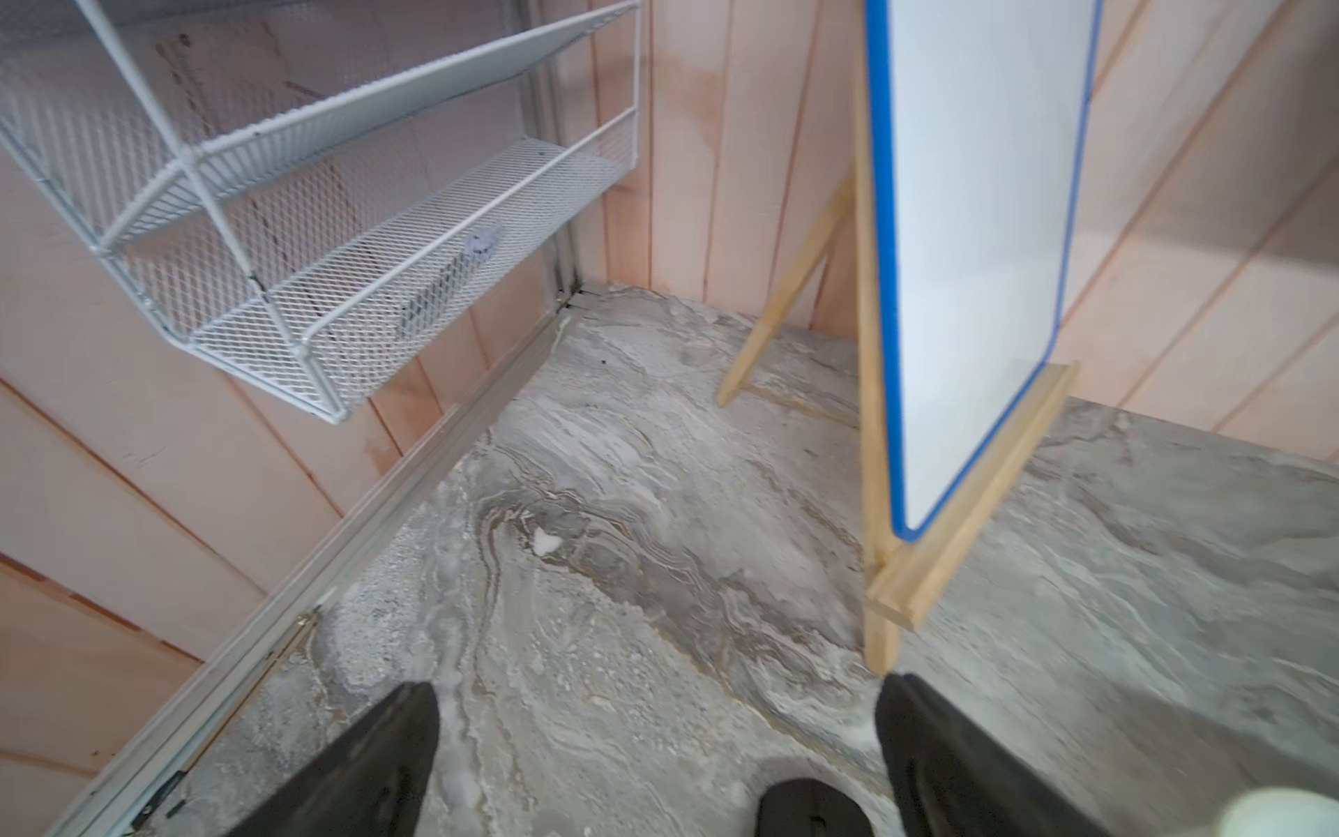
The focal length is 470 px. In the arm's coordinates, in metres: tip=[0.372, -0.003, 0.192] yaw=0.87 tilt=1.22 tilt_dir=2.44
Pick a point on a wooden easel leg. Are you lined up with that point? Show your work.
Wooden easel leg: pixel (755, 347)
Spot straight below the gripper: (658, 813)
Offset right in the image ≈ 0.072 m
Offset up in the image ≈ 0.242 m
Image right, in the arm's axes = (cos(yaw), sin(yaw)) = (cos(0.87), sin(0.87)) = (0.645, 0.764)
Image up, in the arm's axes = (-sin(yaw), cos(yaw)) = (-0.764, 0.645)
Move = offset right × image right + offset up × image up = 0.072 × (0.645, 0.764) + 0.242 × (-0.764, 0.645) = (-0.138, 0.211) m
New position = tip + move = (0.372, -0.003) + (-0.138, 0.211) = (0.234, 0.208) m
Length of the move = √((-0.138)² + 0.211²) = 0.252 m
Lined up (within 0.02 m)? 0.252 ≥ 0.02, so no
